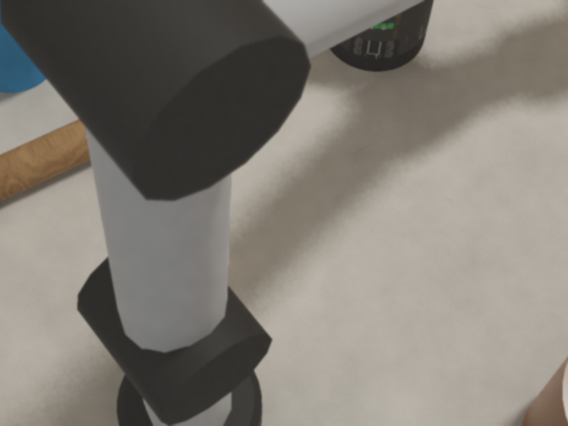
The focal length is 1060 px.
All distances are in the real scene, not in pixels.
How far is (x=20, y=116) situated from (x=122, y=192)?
0.368m

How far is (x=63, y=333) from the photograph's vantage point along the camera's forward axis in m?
0.590

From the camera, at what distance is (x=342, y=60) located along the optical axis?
0.677m

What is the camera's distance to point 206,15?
0.250 meters

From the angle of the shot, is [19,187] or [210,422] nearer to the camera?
[210,422]

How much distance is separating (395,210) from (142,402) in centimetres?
19.4

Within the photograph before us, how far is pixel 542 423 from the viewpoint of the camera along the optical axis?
0.520 m

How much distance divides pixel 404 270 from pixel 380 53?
5.55 inches

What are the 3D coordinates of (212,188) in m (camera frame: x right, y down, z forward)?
(-0.021, -0.007, 0.315)

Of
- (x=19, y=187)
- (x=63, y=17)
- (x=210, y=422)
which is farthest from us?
(x=19, y=187)

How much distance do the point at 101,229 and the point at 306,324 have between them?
133mm

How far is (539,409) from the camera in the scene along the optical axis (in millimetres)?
530

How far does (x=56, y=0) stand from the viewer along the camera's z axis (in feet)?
0.851

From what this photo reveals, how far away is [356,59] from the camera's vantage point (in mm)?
668

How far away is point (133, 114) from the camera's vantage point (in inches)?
9.81

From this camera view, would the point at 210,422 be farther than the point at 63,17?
Yes

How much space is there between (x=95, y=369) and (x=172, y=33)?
365 millimetres

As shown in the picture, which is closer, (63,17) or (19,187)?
(63,17)

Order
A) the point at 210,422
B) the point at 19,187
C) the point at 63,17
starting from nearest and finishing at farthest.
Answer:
the point at 63,17
the point at 210,422
the point at 19,187

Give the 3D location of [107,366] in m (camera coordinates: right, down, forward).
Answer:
(-0.097, 0.084, 0.582)

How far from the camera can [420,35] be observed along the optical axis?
2.173ft

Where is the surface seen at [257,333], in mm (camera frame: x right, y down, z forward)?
(-11, 48, 423)
